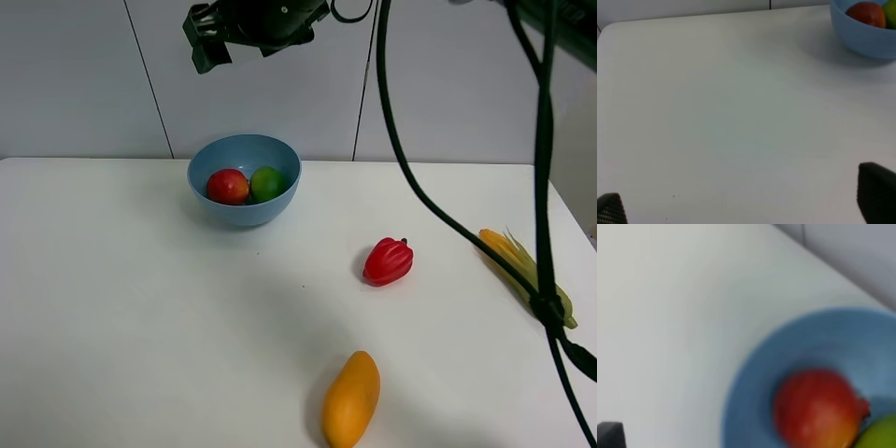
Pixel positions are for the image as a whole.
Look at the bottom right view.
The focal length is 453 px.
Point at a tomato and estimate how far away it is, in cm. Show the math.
Location: (817, 412)
Endpoints: (776, 390), (857, 434)
Apparent span = sqrt((857 - 776)^2 + (434 - 390)^2) = 92 px
Real span ≈ 8.0 cm
Depth = focal length * real span / apparent span = 453 * 8.0 / 92 = 39.4 cm
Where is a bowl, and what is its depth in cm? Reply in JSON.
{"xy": [763, 409], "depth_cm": 41.6}
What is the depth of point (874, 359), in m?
0.41
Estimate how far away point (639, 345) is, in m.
0.50
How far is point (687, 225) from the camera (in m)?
0.55
